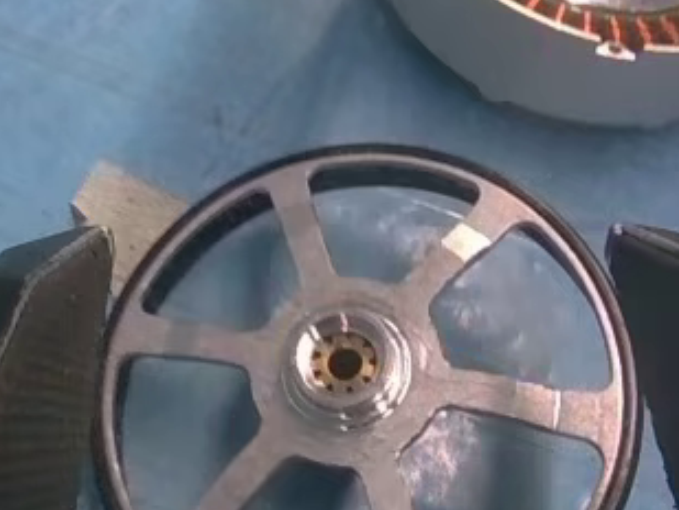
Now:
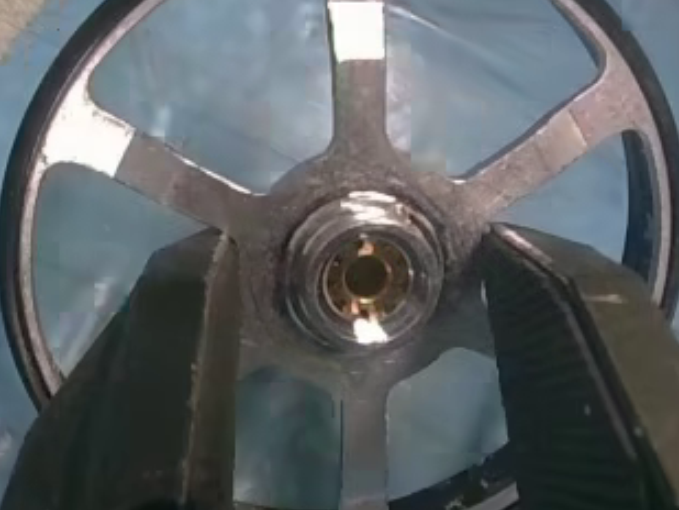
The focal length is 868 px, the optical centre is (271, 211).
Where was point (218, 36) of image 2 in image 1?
hidden
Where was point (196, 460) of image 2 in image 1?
on the gripper
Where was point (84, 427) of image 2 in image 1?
on the gripper
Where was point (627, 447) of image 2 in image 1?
on the gripper
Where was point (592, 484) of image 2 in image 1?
on the gripper
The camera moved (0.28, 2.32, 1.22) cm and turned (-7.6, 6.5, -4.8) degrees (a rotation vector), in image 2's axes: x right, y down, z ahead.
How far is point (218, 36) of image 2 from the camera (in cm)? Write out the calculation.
Same point in image 1: hidden, so can't triangulate
Estimated depth ≈ 15.8 cm
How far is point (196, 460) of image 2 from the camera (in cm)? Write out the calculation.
Same point in image 1: it moves with the camera, so can't triangulate
Estimated depth ≈ 6.1 cm
